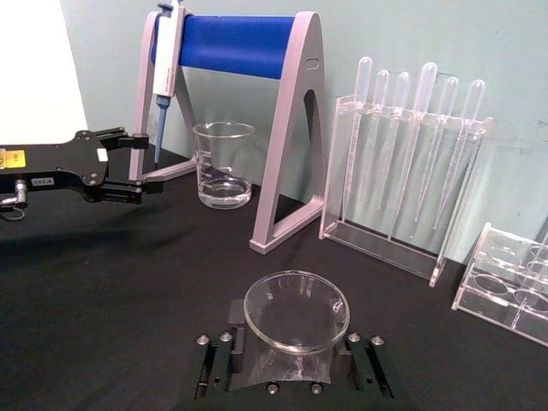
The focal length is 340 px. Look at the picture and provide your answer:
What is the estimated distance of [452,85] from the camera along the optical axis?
0.323 m

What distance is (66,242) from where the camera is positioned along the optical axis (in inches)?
16.93

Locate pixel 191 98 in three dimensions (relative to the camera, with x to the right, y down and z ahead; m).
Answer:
(-0.158, -0.211, 0.661)

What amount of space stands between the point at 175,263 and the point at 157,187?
0.326ft

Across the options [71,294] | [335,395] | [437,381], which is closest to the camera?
[335,395]

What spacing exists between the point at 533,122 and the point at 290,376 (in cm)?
35.7

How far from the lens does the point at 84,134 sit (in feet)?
1.187

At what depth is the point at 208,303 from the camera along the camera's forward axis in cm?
34.8

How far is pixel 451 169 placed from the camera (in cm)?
38.9

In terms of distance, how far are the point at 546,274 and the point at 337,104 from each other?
11.47 inches

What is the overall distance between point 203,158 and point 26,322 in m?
0.286

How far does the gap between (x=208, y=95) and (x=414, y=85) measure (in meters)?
0.395

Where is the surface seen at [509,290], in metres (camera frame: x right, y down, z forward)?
(0.259, 0.092, 0.363)

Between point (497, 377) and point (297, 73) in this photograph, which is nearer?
point (497, 377)

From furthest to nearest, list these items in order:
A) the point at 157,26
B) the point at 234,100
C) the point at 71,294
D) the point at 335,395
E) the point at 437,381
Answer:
the point at 234,100 > the point at 157,26 > the point at 71,294 > the point at 437,381 > the point at 335,395

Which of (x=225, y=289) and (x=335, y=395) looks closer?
(x=335, y=395)

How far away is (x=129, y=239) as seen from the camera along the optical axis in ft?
1.452

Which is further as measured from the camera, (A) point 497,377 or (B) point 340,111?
(B) point 340,111

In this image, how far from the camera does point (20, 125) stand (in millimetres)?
878

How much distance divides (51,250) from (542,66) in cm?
56.9

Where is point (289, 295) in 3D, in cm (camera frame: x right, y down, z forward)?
(0.9, 4.3, 16.2)

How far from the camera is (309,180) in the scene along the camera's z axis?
544 millimetres

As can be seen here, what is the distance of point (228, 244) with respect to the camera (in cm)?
44.2
